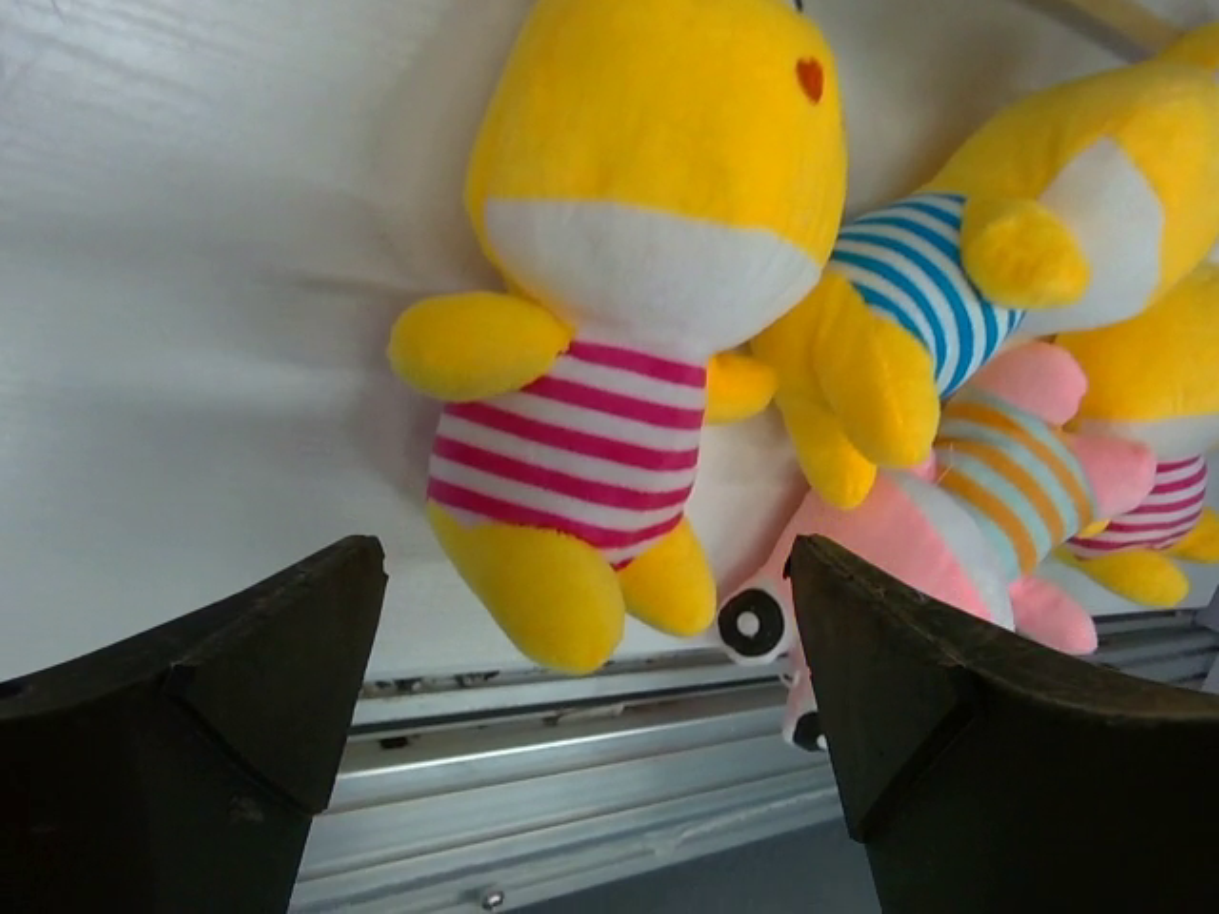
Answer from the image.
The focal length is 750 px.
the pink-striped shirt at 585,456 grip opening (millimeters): 50
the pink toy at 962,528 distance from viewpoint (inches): 11.7
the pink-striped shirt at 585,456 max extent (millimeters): 73
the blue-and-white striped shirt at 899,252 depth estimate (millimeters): 240
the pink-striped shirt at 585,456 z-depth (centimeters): 19.3
